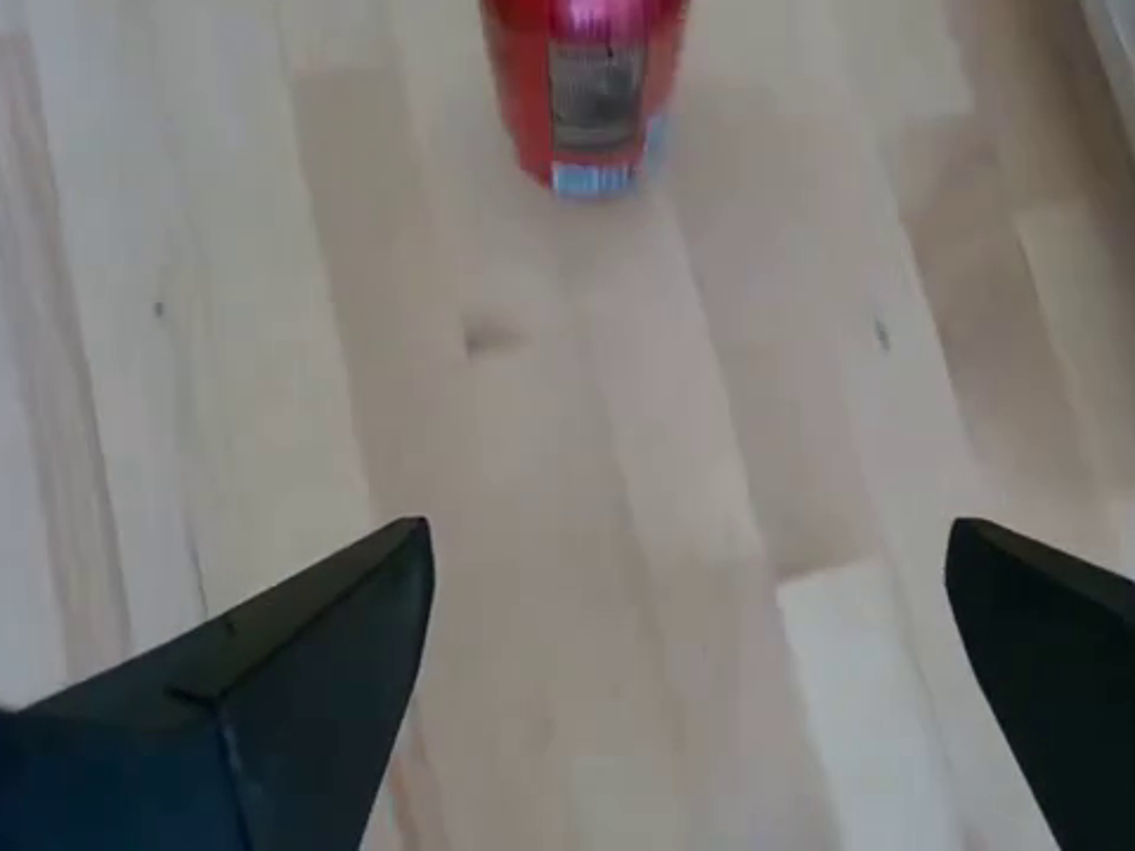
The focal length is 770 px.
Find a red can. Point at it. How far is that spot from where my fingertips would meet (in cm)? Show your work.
Where the fingertips would meet: pixel (708, 560), depth ≈ 10.9 cm
Red can: pixel (582, 50), depth ≈ 20.5 cm
Ahead = object depth - fingertip depth = 20.5 - 10.9 = 9.6 cm
Right of the fingertips ≈ -2.4 cm
Down from the fingertips ≈ -12.1 cm
Distance = sqrt(ahead^2 + right^2 + down^2) = sqrt(9.6^2 + (-2.4)^2 + (-12.1)^2) = 15.6 cm
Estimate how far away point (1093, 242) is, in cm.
32.4
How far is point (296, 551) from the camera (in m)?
0.29
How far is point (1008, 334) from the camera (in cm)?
31.7
